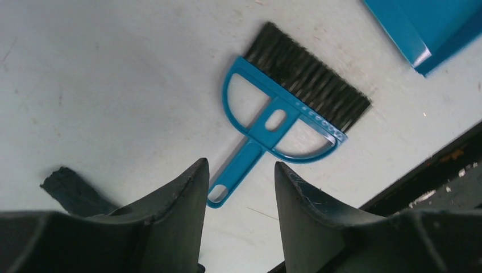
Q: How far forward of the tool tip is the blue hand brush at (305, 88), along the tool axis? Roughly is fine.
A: 7 centimetres
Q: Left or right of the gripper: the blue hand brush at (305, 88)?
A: right
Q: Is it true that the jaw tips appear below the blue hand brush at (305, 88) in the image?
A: yes
